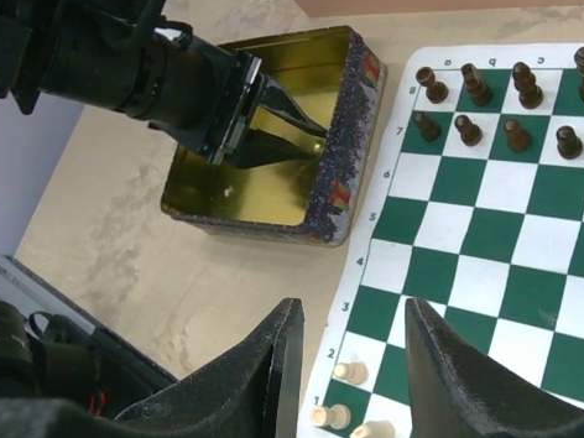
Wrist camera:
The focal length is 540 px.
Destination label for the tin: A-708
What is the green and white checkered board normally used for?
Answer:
Playing chess
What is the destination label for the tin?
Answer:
A-708
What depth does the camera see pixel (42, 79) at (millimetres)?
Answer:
Around 325 mm
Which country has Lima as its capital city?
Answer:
Lima is the capital of Peru.
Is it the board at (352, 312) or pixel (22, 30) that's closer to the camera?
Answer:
Pixel (22, 30)
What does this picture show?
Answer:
A robot gripper reaches into an open metal tin beside a green and white chessboard set with dark and light pieces, with another gripper's fingers in the foreground.
